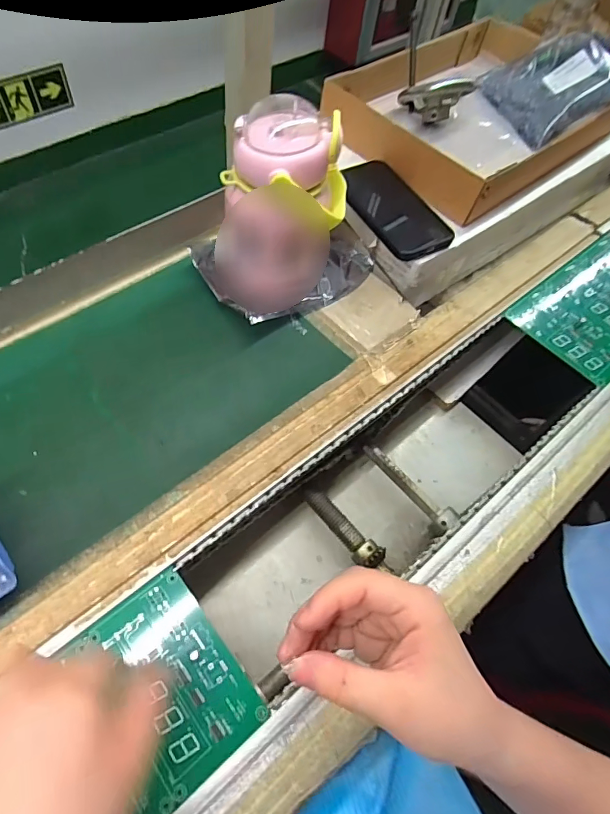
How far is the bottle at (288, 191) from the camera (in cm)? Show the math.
Edges: (287, 93), (269, 314)
Actual size ≈ 21.4 cm
Size in the image = √((287 - 269)² + (314 - 93)²) = 222 px
Focal length ≈ 450 px
Distance from the camera = focal length × actual size / size in the image = 450 × 21.4 / 222 = 43.4 cm
